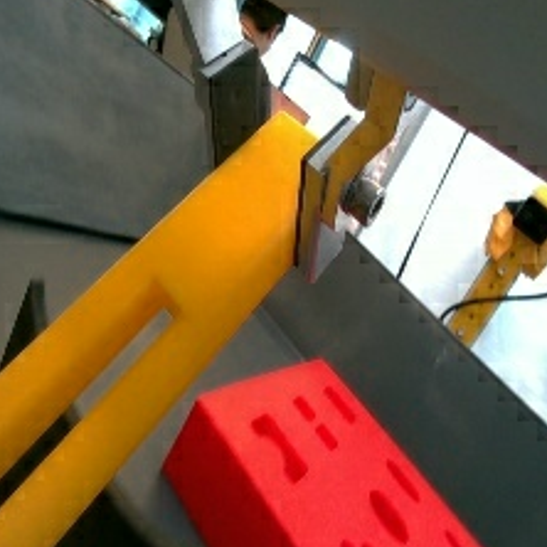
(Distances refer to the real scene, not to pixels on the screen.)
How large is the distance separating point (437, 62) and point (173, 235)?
0.278 feet

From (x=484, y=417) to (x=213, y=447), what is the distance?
0.385 meters

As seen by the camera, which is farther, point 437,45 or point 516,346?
point 516,346

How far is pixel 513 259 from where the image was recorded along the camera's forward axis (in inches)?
20.59

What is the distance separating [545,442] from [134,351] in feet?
1.515

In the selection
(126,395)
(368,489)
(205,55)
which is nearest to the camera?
(126,395)

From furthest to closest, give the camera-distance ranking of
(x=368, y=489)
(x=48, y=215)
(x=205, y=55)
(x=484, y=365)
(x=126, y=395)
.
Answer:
(x=484, y=365), (x=48, y=215), (x=368, y=489), (x=205, y=55), (x=126, y=395)

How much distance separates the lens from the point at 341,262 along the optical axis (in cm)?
56.1

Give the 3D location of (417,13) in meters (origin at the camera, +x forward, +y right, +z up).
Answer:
(0.064, 0.024, 0.032)

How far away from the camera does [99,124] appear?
0.424 m

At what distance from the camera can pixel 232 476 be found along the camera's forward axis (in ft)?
0.740

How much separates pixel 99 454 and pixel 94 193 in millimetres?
354

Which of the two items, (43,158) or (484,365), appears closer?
(43,158)

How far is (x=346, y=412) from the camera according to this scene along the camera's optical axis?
39.2 cm

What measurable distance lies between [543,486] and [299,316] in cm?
32.4

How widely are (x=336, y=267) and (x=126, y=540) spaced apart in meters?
0.455

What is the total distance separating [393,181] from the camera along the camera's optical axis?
61.9 cm

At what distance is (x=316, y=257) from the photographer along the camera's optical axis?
12.6cm

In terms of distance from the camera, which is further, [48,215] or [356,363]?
[356,363]

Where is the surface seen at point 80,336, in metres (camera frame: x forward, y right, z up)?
(0.108, -0.056, -0.014)

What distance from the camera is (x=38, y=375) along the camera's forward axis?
0.102 m

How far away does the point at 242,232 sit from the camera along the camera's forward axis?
0.407 ft

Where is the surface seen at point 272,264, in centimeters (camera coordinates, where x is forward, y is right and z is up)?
(12.6, -0.1, 0.2)
